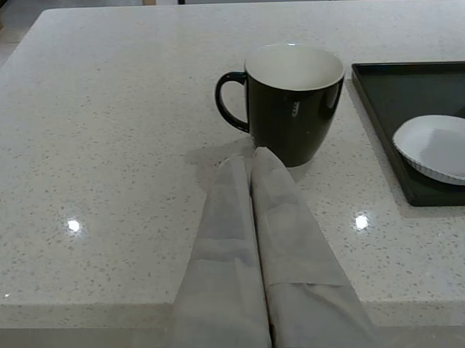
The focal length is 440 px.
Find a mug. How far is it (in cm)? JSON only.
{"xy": [291, 100], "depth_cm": 38.5}
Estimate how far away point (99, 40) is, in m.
0.693
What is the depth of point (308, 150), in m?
0.439
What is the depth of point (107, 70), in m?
0.620
